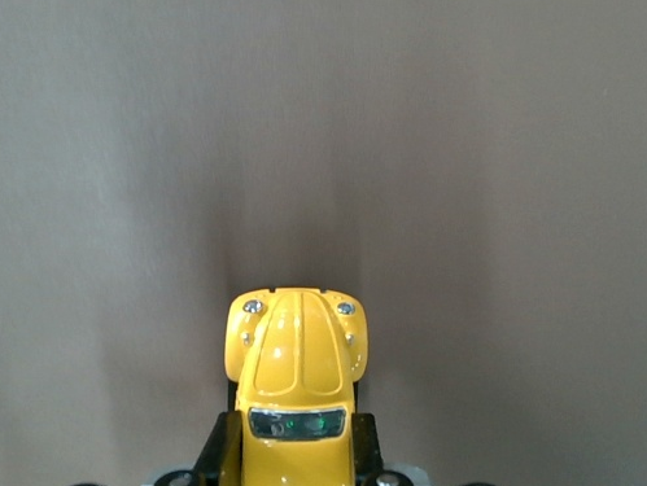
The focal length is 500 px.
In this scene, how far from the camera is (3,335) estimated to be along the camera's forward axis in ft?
0.547

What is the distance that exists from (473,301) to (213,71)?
129 mm

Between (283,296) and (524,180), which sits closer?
(283,296)

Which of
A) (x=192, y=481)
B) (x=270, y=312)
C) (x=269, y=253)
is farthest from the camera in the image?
(x=269, y=253)

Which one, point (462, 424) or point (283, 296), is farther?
point (462, 424)

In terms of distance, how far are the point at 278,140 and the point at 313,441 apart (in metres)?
0.101

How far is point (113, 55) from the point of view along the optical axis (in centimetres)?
16.8

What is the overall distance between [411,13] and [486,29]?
0.100 ft

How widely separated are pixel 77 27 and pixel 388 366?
16.1 cm

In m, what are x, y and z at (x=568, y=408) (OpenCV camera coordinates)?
(0.103, 0.070, 0.208)

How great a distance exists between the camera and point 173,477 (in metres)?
0.118

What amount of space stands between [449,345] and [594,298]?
67 millimetres

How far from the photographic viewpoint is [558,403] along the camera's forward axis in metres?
0.207

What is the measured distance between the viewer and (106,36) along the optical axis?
6.58 inches

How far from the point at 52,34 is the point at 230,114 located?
0.202 feet

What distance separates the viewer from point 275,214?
0.593 ft

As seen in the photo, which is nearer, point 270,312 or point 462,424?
point 270,312

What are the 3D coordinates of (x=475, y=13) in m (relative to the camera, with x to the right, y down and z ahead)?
(0.058, -0.087, 0.190)

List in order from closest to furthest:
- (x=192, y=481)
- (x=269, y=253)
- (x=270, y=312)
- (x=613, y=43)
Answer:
(x=192, y=481)
(x=270, y=312)
(x=269, y=253)
(x=613, y=43)

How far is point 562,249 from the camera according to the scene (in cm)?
20.3

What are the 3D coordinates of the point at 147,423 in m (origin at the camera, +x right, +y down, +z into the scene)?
(-0.063, 0.064, 0.177)

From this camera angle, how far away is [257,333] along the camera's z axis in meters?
0.156

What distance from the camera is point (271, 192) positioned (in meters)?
0.180
